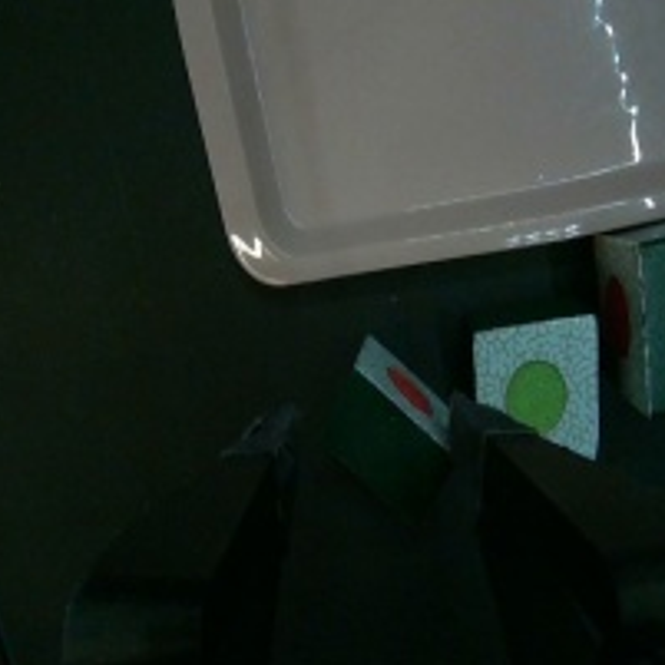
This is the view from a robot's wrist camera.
- Let me check the distance from pixel (x=84, y=461) to pixel (x=256, y=38).
1: 2.3 centimeters
2: 7.4 centimeters
3: 13.3 centimeters
4: 4.1 centimeters
- 3
- Quick one: pixel (x=84, y=461) or pixel (x=375, y=140), which is farther out from the camera?
1: pixel (x=84, y=461)
2: pixel (x=375, y=140)
- 1
- Find the distance between pixel (x=183, y=133) and the camera.
1: 18.2 centimeters
2: 9.4 centimeters
- 1
- i need the depth for pixel (x=226, y=150)
1: 16.9 centimeters
2: 28.2 centimeters
- 1
- Say the depth of pixel (x=474, y=587).
1: 18.8 centimeters
2: 9.7 centimeters
- 1
- Work out how far pixel (x=256, y=38) is from the camera's viewpoint.
1: 8.9 centimeters
2: 17.0 centimeters
- 2
- What's the z-distance of pixel (x=57, y=104) from the camera?
1: 80.9 centimeters
2: 9.0 centimeters
3: 18.7 centimeters
4: 38.9 centimeters
- 3
